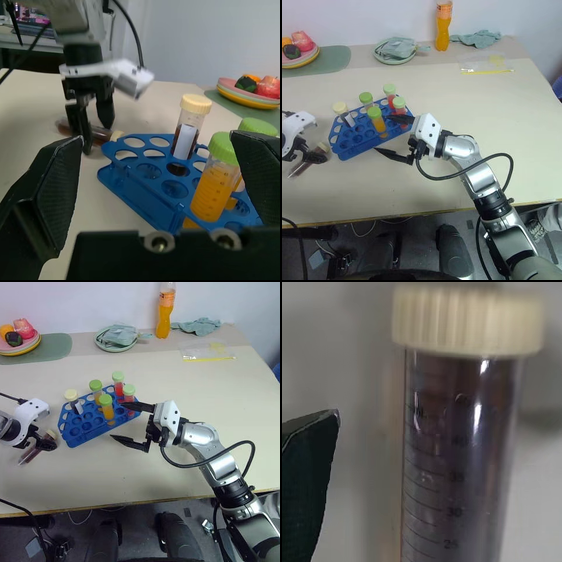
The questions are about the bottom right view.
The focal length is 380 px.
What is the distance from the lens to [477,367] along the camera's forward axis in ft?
0.252

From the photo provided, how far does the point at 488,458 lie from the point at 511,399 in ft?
0.047

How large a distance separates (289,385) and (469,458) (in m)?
0.055

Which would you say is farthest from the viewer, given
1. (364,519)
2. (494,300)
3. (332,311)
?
(364,519)

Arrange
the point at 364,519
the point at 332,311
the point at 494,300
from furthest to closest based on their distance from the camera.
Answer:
the point at 364,519
the point at 332,311
the point at 494,300

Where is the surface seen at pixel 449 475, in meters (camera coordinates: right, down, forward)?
(0.006, 0.012, 0.084)

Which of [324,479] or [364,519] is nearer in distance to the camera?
[324,479]

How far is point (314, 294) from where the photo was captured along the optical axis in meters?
0.096

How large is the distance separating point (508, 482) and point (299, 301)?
0.072 m

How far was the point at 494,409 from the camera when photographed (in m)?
0.081

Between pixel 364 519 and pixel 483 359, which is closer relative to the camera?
pixel 483 359

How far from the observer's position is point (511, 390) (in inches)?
3.29

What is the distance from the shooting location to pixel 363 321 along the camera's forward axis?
9.8 centimetres

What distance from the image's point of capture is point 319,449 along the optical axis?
8.7cm

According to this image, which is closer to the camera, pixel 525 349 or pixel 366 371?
pixel 525 349

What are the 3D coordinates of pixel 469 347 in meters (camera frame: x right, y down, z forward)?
(0.010, -0.015, 0.074)

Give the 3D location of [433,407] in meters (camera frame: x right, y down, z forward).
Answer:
(0.002, -0.003, 0.080)

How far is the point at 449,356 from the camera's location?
0.252 ft

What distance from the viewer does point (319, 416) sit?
0.089 metres

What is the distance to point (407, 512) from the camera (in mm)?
94

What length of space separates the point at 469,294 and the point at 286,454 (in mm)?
46

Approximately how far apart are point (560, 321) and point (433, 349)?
0.043 metres

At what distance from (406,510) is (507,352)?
0.147 ft
